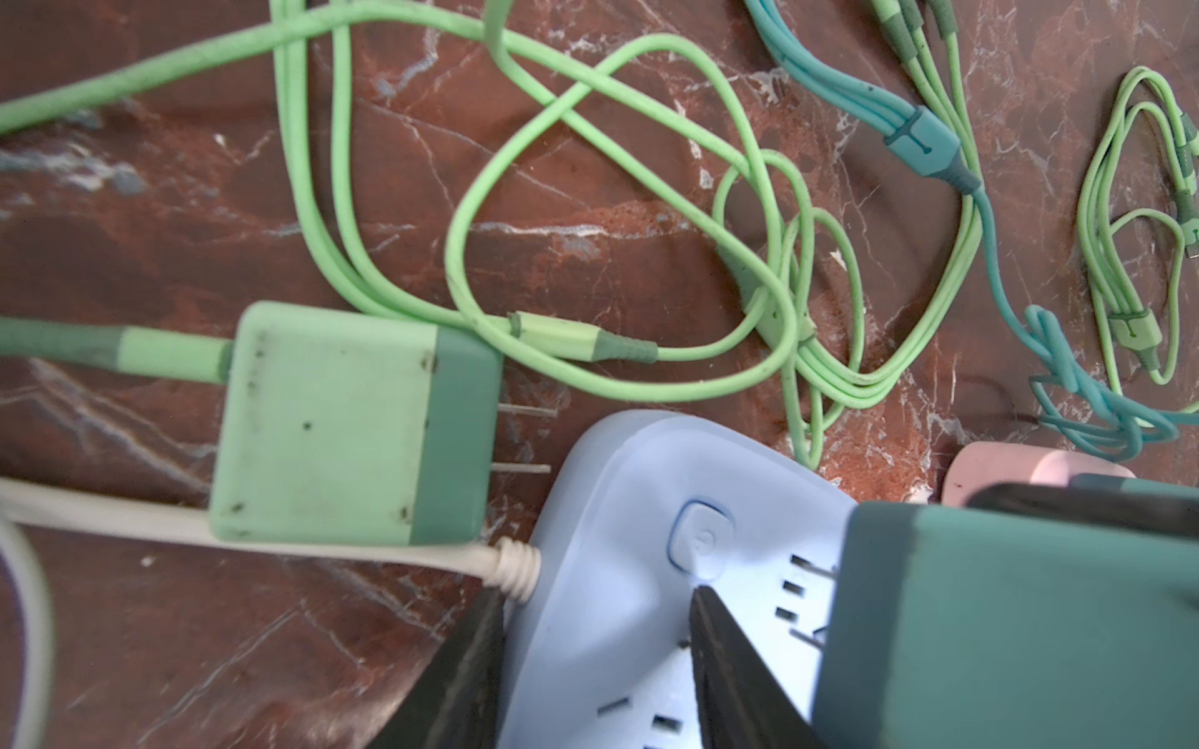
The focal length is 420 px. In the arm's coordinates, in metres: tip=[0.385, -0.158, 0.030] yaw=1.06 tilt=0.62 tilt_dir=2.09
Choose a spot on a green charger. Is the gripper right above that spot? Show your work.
Green charger: at (360, 401)
Spot straight below the gripper: (593, 615)
Error right in the image: about -0.047 m
Error up in the image: about 0.045 m
Image right, in the arm's axes = (cos(yaw), sin(yaw)) = (cos(1.06), sin(1.06)) = (0.489, 0.872)
Image up, in the arm's axes = (-sin(yaw), cos(yaw)) = (-0.872, 0.489)
Move = error right * image right + error up * image up = -0.047 * (0.489, 0.872) + 0.045 * (-0.872, 0.489) = (-0.062, -0.019) m
Target = tip + move = (0.385, -0.158) + (-0.062, -0.019) = (0.323, -0.177) m
Distance to move = sqrt((-0.062)^2 + (-0.019)^2) = 0.065 m
Lined up (within 0.02 m)? 0.065 >= 0.02, so no
